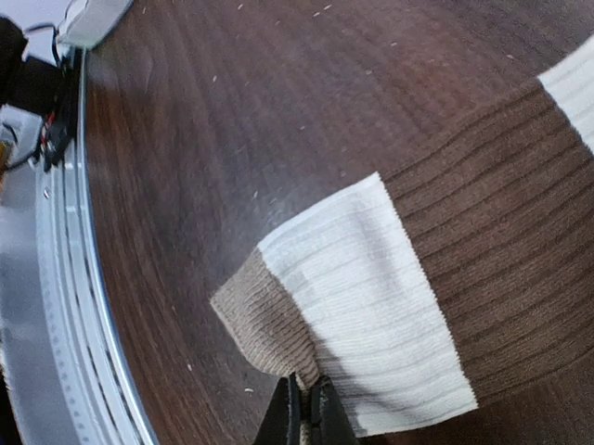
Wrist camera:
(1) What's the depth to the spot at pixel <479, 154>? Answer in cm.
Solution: 8.3 cm
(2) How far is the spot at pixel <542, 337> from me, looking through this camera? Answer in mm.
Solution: 66 mm
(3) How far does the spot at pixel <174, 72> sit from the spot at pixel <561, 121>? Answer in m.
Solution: 0.189 m
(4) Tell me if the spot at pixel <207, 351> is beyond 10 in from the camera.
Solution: No
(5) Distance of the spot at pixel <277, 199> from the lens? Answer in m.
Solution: 0.114 m
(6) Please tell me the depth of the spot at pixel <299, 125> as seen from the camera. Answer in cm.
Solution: 11.4 cm
